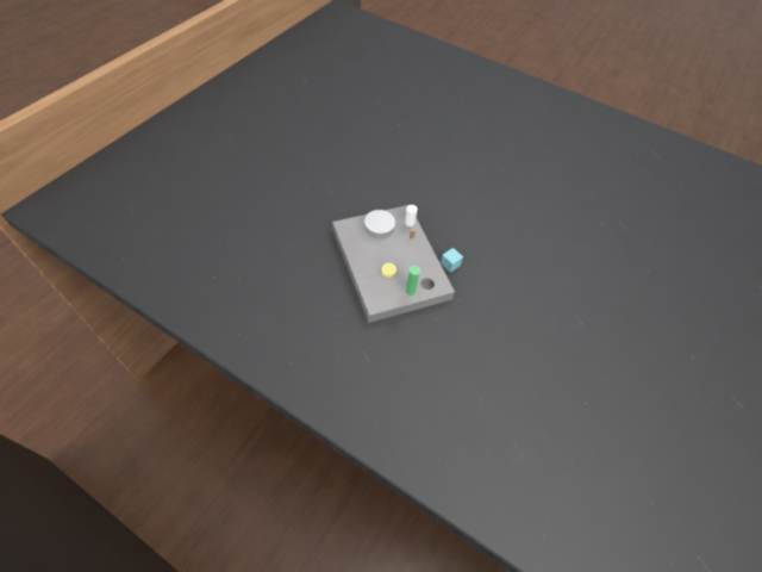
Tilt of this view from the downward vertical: 34 degrees
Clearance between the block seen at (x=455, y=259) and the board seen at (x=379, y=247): 1.0 centimeters
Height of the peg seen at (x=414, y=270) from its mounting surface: 4.9 centimeters
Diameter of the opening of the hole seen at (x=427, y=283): 2.0 centimeters
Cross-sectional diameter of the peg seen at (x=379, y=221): 4.5 centimeters
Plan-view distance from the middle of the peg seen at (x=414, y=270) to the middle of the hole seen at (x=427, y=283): 2.7 centimeters
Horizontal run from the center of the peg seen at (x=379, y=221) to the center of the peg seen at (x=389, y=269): 8.2 centimeters
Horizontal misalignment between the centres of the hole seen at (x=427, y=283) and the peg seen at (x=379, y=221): 12.0 centimeters
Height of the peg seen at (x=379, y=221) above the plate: 1.4 centimeters
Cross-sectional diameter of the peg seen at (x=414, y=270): 1.4 centimeters
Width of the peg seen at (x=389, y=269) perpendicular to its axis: 1.9 centimeters
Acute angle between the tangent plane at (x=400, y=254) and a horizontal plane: 0 degrees
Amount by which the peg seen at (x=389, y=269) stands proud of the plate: 0.6 centimeters
